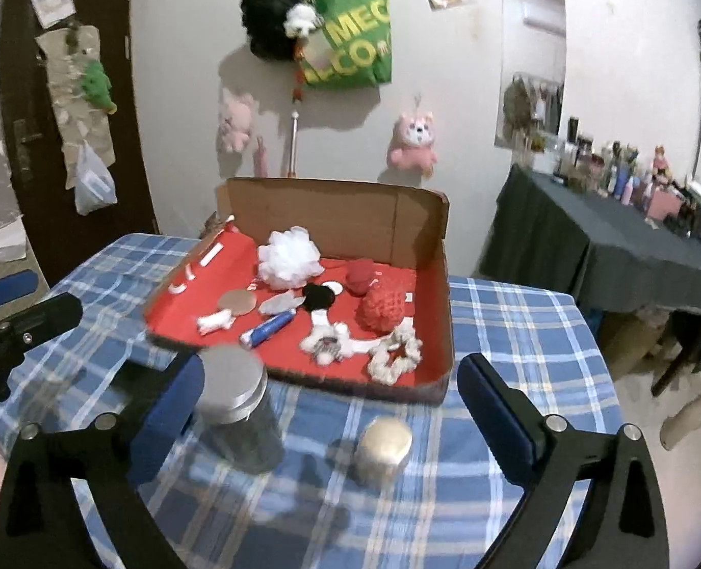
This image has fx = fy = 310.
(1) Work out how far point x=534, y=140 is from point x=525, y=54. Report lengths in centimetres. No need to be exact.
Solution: About 36 centimetres, straight-line.
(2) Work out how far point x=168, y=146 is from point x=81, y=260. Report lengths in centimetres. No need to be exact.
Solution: About 74 centimetres, straight-line.
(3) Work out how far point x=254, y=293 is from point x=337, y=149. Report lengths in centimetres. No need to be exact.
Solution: About 98 centimetres, straight-line.
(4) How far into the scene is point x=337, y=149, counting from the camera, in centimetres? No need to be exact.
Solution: Around 123 centimetres.
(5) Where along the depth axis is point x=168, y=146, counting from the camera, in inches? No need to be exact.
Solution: Around 52 inches.
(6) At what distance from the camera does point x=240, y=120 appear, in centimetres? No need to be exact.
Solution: It's 112 centimetres away.
